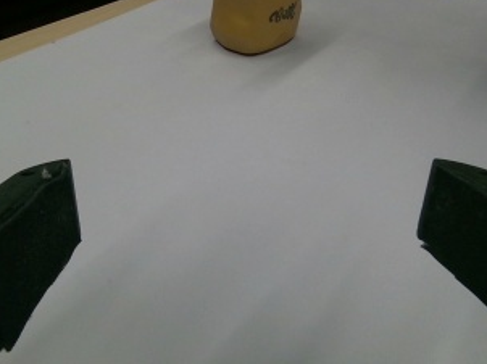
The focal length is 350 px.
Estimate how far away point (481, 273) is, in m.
0.077
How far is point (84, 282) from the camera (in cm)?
16.2
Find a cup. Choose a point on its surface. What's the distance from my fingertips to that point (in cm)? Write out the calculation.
Where the fingertips would meet: pixel (255, 177), depth ≈ 11.2 cm
Cup: pixel (255, 15), depth ≈ 29.0 cm
Forward = object depth - fingertip depth = 29.0 - 11.2 = 17.8 cm
Right of the fingertips ≈ 1.6 cm
Down from the fingertips ≈ -13.1 cm
Straight-line distance = √(forward² + right² + down²) = √(17.8² + 1.6² + (-13.1)²) = 22.2 cm
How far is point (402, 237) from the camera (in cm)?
17.7
